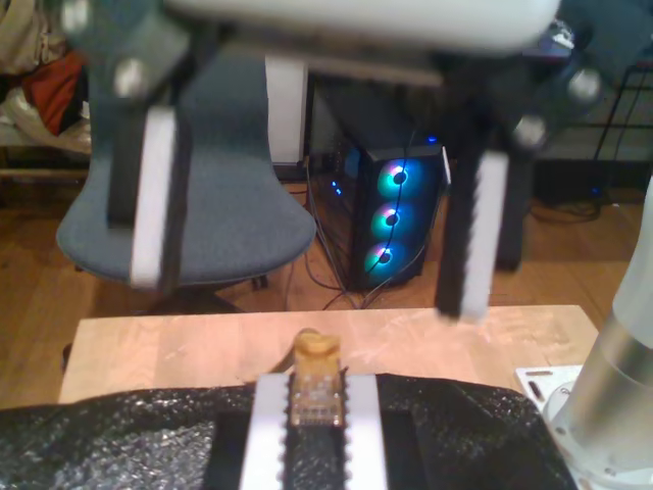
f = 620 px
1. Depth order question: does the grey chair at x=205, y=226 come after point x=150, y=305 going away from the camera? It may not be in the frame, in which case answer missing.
no
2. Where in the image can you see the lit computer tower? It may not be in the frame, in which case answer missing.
x=393, y=214
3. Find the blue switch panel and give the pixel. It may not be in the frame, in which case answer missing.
missing
